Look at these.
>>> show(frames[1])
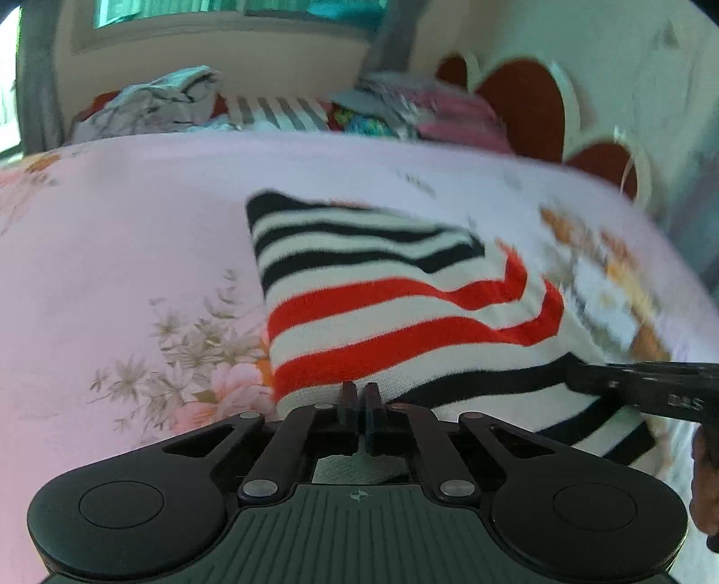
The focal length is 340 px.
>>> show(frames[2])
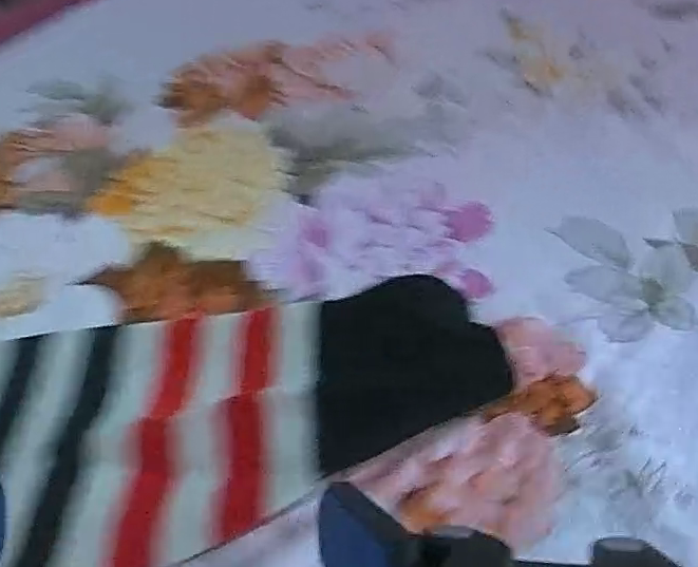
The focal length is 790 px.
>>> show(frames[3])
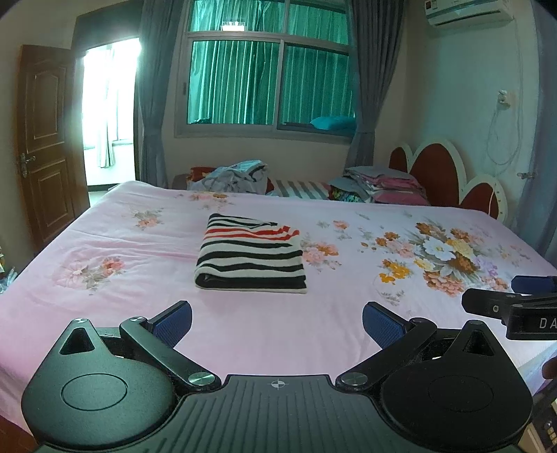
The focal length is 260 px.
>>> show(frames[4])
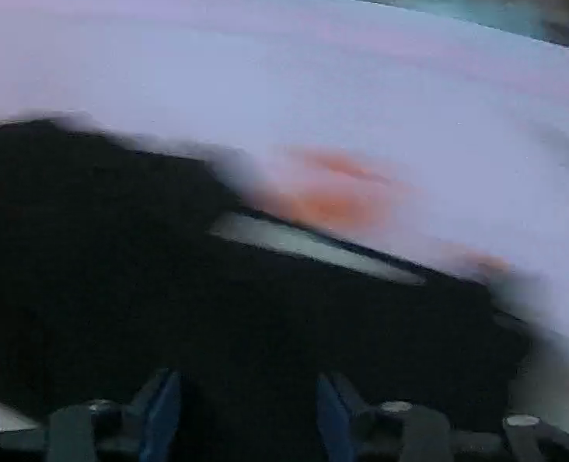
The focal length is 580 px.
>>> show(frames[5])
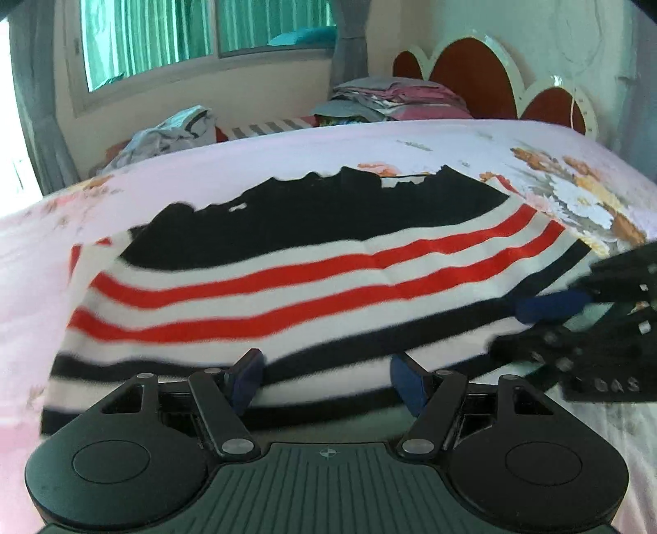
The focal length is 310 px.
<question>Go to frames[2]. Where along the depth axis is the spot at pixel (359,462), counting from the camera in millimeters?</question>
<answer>approx. 258 mm</answer>
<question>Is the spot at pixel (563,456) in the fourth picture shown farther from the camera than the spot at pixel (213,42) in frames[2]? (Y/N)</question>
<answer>N</answer>
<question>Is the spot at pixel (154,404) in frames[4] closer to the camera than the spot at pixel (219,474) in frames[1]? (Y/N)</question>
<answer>N</answer>
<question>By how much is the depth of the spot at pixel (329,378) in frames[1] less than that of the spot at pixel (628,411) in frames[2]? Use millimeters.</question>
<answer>117 mm</answer>
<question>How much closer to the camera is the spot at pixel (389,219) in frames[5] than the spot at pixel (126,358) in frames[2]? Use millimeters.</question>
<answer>47 mm</answer>
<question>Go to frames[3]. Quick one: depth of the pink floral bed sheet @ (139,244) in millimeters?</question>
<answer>approx. 581 mm</answer>
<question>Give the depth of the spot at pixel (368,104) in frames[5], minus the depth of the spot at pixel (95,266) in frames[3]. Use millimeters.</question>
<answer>607 mm</answer>
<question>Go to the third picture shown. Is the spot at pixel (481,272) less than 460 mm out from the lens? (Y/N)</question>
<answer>N</answer>
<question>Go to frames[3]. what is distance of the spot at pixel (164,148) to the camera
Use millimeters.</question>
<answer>approx. 2009 mm</answer>
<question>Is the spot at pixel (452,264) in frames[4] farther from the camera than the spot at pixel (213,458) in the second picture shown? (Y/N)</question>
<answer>N</answer>
